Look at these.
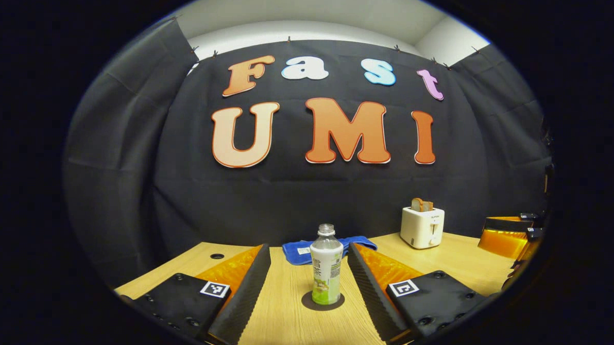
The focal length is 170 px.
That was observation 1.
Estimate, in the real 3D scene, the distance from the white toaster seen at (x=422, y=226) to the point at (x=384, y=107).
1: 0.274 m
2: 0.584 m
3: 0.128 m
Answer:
2
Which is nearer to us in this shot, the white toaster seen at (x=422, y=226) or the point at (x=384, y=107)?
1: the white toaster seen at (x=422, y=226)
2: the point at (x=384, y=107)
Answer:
1
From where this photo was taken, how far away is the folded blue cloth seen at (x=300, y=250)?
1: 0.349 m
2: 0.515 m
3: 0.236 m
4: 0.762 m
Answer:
2
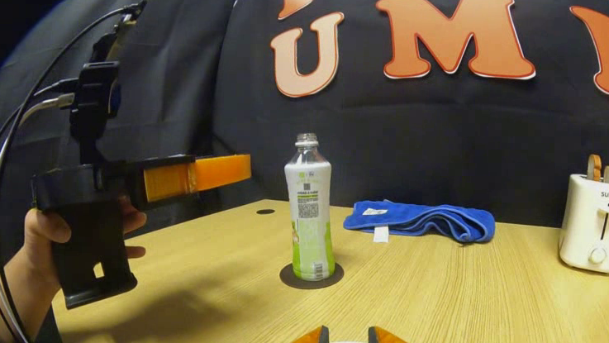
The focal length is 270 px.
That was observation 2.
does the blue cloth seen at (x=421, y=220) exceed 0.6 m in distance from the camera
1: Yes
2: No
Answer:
2
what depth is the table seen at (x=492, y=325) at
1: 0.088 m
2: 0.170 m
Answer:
2
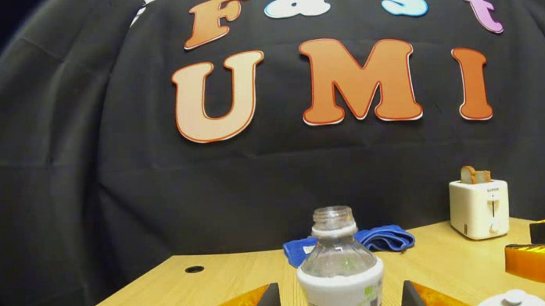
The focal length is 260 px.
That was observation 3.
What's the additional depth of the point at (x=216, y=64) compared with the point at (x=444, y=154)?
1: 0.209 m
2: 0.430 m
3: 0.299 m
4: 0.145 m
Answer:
4
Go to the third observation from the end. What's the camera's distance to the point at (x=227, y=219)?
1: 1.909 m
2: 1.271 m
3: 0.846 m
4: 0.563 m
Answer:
4
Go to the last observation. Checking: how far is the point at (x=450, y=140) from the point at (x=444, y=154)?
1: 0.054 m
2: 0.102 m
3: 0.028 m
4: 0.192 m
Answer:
1
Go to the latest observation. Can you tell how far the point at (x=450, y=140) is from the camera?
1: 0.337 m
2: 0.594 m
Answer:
2
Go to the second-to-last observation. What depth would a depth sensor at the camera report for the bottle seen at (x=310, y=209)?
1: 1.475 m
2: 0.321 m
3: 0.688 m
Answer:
2
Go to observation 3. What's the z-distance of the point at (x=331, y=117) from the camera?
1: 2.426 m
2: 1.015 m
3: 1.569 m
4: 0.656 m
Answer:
4
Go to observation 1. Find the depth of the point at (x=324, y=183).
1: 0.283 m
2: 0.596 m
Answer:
2
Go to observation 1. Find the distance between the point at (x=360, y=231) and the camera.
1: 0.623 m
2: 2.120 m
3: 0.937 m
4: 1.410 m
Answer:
1
